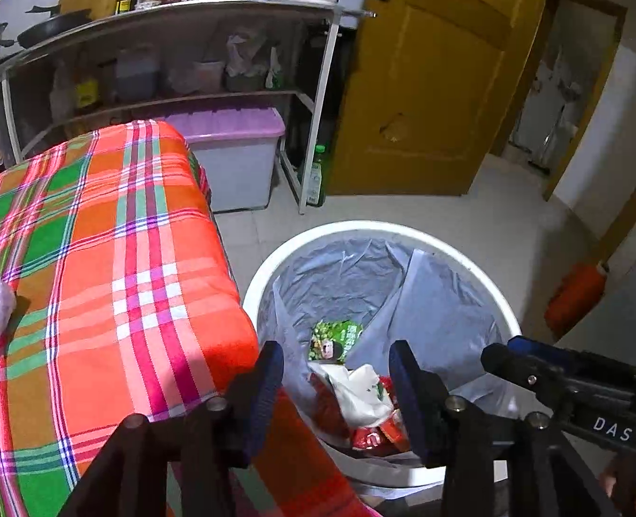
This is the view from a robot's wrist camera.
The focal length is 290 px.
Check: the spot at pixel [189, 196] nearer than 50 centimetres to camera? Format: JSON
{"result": true}
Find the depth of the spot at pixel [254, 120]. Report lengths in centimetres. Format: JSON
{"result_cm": 85.5}
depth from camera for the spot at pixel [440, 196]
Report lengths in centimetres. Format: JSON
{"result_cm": 136.9}
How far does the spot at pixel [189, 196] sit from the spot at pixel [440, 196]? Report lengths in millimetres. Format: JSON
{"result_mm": 1387}
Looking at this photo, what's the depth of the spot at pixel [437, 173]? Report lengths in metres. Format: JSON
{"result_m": 1.246}
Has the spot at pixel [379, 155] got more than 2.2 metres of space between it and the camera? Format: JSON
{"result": false}
